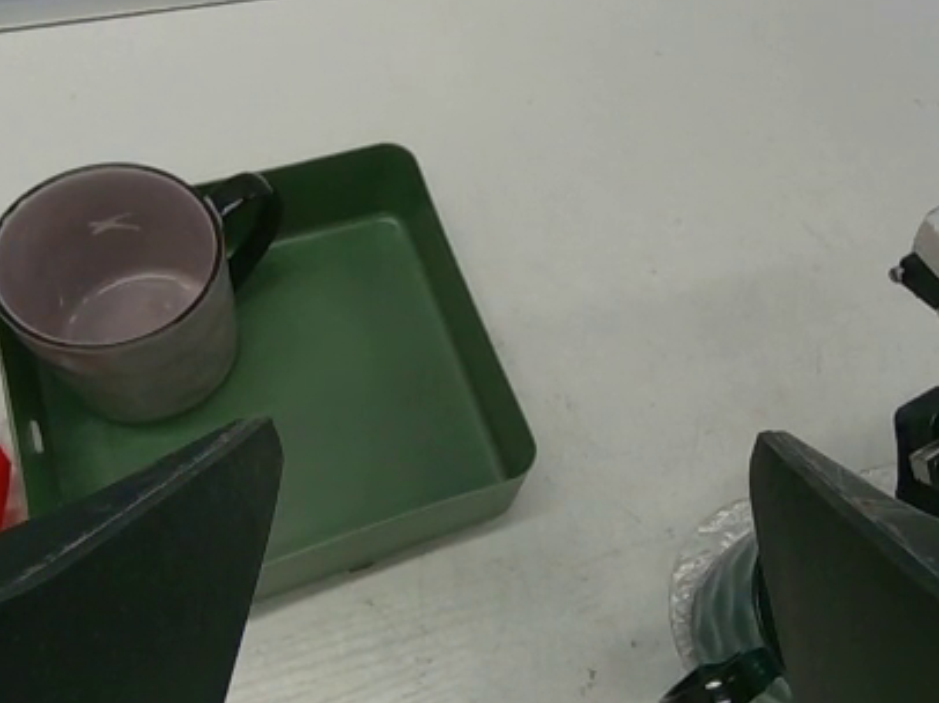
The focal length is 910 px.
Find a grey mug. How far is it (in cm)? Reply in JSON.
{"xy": [116, 276], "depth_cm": 42.0}
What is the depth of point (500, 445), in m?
0.429
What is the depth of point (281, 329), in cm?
45.2
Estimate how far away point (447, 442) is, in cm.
43.9
